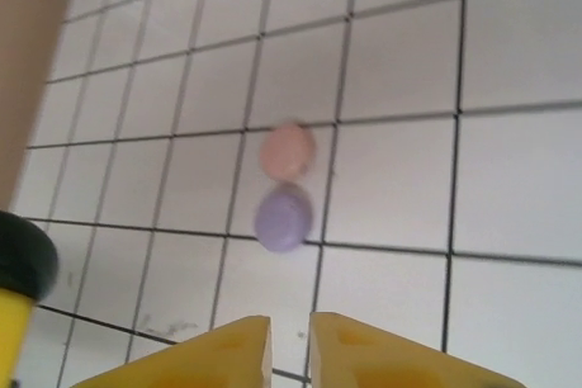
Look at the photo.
width of the pink case at [287, 150] - 0.046 metres
the lilac case at [283, 216] range from camera - 0.396 metres
